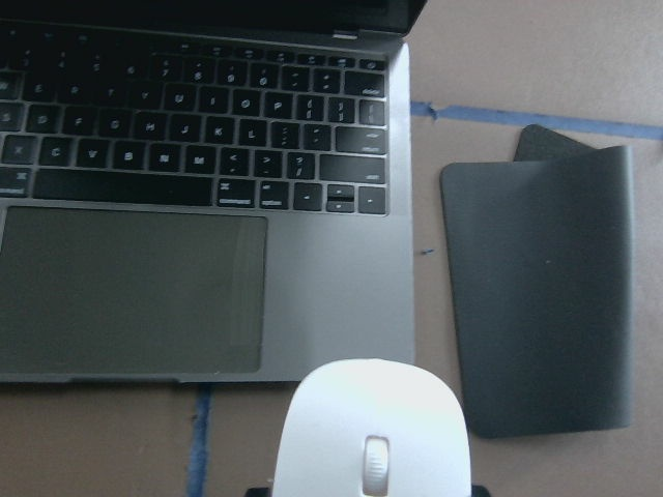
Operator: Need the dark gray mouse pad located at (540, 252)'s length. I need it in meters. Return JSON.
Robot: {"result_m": 0.168}
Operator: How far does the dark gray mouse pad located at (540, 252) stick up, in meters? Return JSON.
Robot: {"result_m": 0.018}
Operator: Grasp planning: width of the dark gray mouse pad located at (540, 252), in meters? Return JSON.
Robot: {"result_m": 0.110}
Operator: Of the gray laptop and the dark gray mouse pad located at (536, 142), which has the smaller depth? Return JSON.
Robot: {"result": "gray laptop"}
